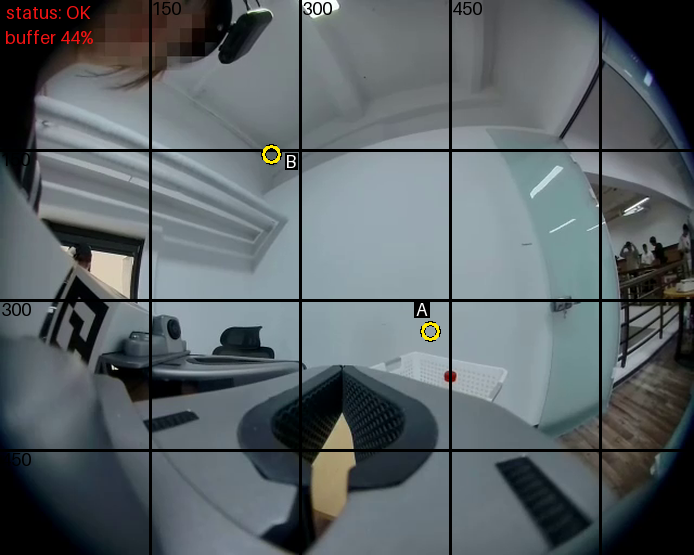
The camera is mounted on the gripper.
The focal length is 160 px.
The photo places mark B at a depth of 69.5 inches.
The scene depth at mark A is 37.1 inches.
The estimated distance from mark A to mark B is 105.5 inches.
